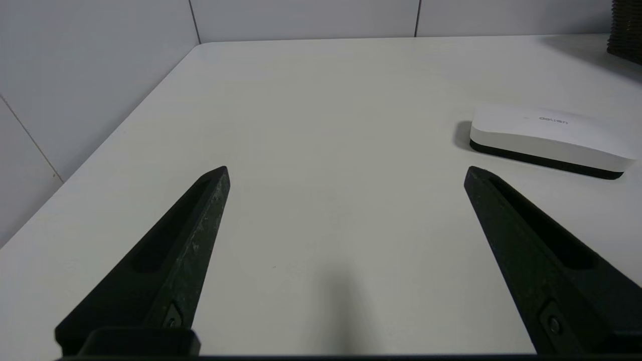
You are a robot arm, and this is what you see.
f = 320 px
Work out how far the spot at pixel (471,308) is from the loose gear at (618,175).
loose gear not found
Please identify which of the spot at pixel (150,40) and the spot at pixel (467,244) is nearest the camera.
the spot at pixel (467,244)
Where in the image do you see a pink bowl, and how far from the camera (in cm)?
not in this picture
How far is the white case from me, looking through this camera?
~27 cm
